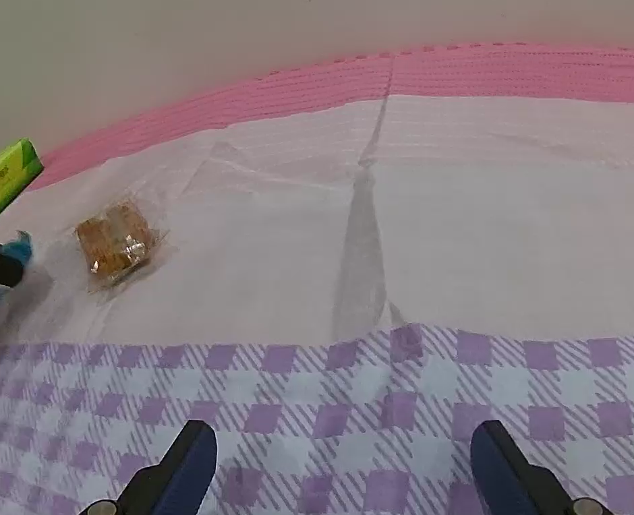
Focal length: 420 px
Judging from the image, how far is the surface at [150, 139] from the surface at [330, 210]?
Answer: 29 centimetres
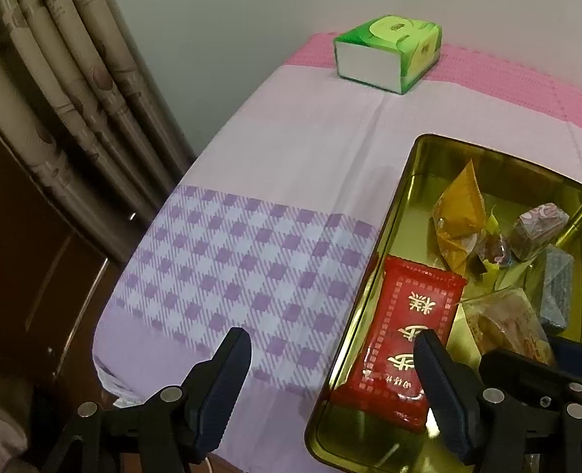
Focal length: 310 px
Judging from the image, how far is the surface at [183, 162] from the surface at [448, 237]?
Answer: 94 centimetres
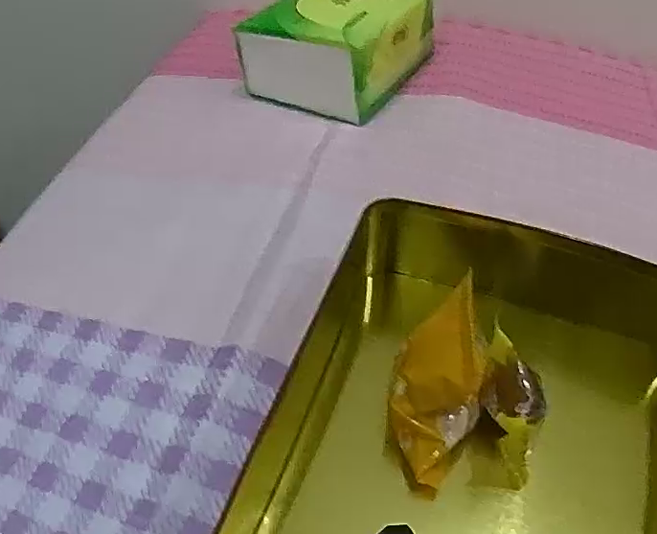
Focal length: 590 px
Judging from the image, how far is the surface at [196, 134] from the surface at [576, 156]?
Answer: 26 centimetres
